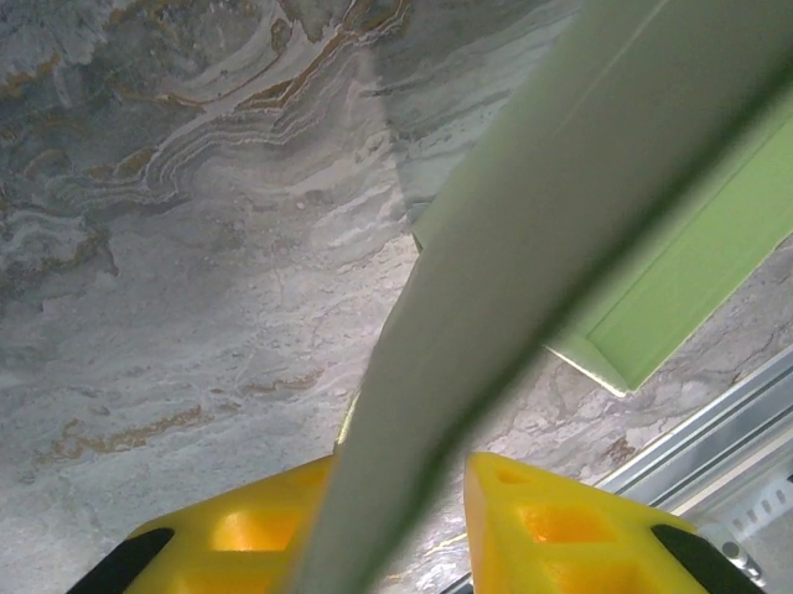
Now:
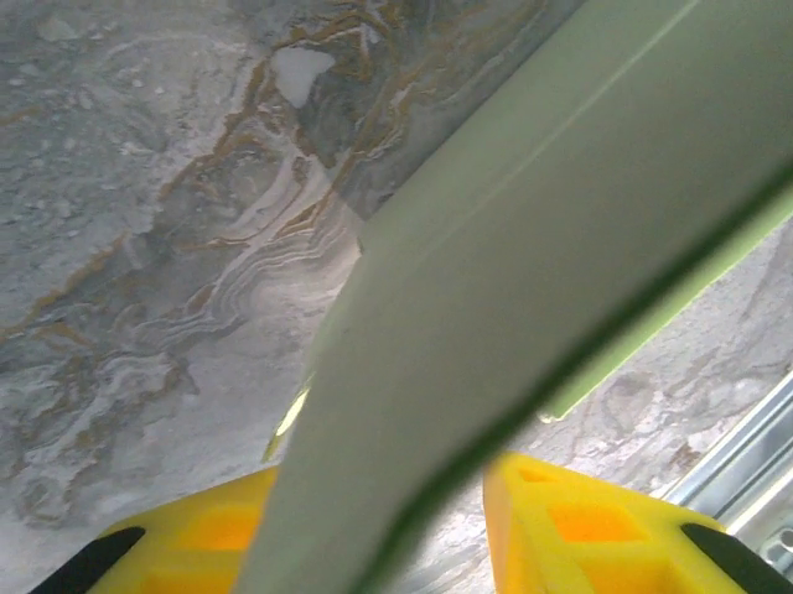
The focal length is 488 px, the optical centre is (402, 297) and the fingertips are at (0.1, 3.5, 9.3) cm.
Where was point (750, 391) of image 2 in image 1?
[696, 395]
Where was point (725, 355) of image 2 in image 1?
[680, 353]
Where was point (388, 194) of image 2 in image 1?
[373, 91]
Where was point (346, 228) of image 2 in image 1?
[319, 118]
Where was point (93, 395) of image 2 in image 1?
out of view
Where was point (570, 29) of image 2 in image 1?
out of view
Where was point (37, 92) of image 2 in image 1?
out of view
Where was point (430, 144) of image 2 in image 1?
[429, 44]
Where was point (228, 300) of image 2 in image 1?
[169, 170]
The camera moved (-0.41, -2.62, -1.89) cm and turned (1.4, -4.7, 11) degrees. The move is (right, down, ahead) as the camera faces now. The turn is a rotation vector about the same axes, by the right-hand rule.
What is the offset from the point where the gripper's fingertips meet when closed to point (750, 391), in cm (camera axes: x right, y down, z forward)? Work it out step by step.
Same point in image 1: (696, 395)
Lens distortion: small
Without the rotation = (696, 395) rotated by (-1.4, 4.7, -11) degrees = (770, 348)
Parallax in y = 348 − 391 = -43 px
Pixels from centre = 348 − 297 = 51 px
Depth = (focal length × move down − pixels from centre × move ahead) ÷ parallax = (488 × (-2.62) − 51 × (-1.89)) ÷ (-43) = (-1278.56 − (-96.39)) ÷ (-43) = -1182.17 ÷ (-43) = 27.5 cm
Right of the camera ≈ 19.9 cm
Down from the camera ≈ 5.4 cm
From the fingertips = (right, down, depth) − fingertips = (19.9, 5.4, 27.5) − (0.1, 3.5, 9.3) = (19.8, 1.9, 18.2) cm
Would the fingertips close on that exact spot? no
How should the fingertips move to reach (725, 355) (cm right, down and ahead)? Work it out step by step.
Same point in image 1: (680, 353)
Lens distortion: small
Without the rotation = (680, 353) rotated by (-1.4, 4.7, -11) degrees = (743, 307)
Parallax in y = 307 − 355 = -48 px
Pixels from centre = 307 − 297 = 10 px
Depth = (focal length × move down − pixels from centre × move ahead) ÷ parallax = (488 × (-2.62) − 10 × (-1.89)) ÷ (-48) = (-1278.56 − (-18.9)) ÷ (-48) = -1259.66 ÷ (-48) = 26.2 cm
Right of the camera ≈ 17.6 cm
Down from the camera ≈ 3.2 cm
From the fingertips = (right, down, depth) − fingertips = (17.6, 3.2, 26.2) − (0.1, 3.5, 9.3) = (17.5, -0.3, 16.9) cm
Would the fingertips close on that exact spot? no
